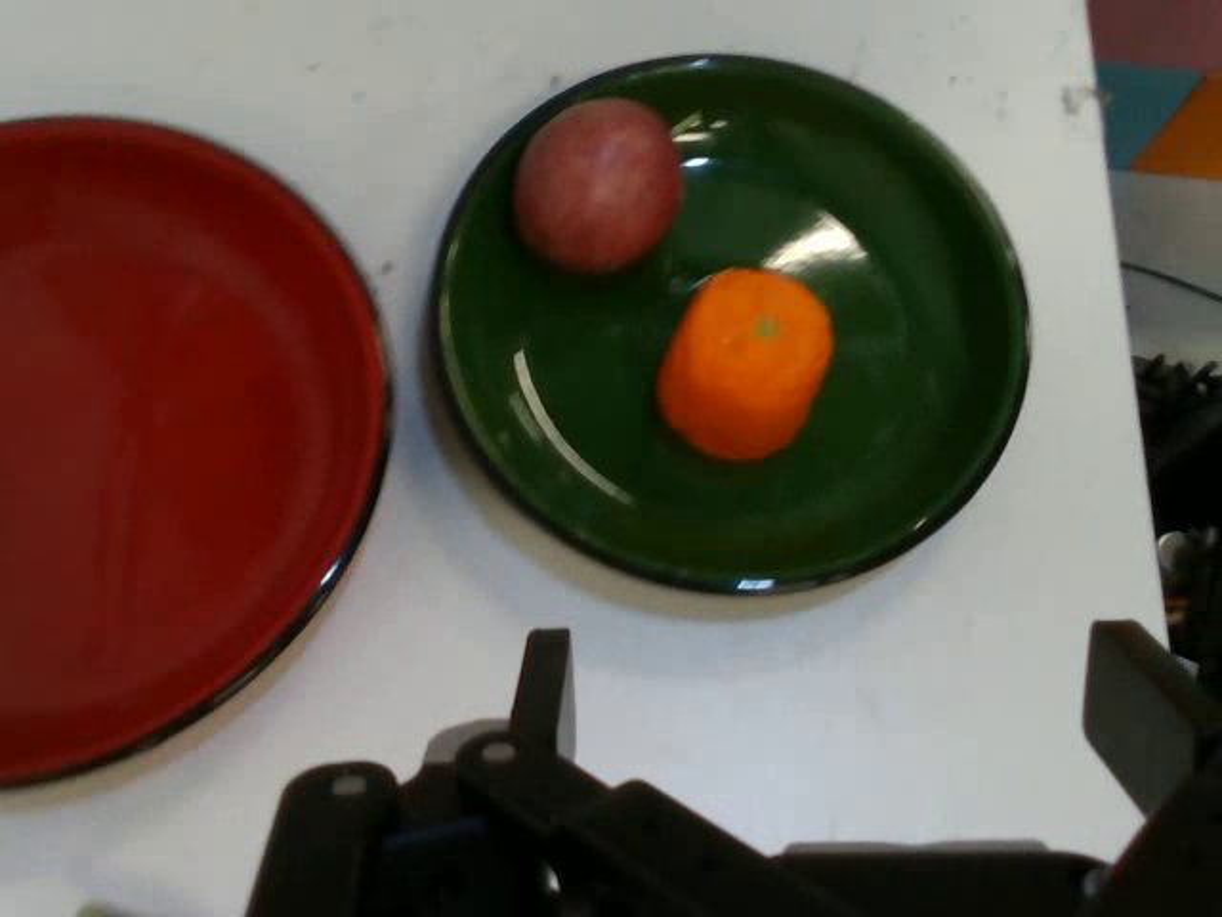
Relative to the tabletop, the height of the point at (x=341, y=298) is 31 millimeters.
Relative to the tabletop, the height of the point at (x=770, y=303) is 51 millimeters.
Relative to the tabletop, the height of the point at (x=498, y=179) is 28 millimeters.
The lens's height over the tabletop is 409 millimeters.
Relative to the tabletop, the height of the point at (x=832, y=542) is 19 millimeters.
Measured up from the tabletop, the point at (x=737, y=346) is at 51 millimeters.
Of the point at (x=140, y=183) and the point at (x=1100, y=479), the point at (x=1100, y=479) is lower.
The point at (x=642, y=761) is 0 millimeters above the tabletop.
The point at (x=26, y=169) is 27 millimeters above the tabletop.
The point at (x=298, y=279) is 21 millimeters above the tabletop.
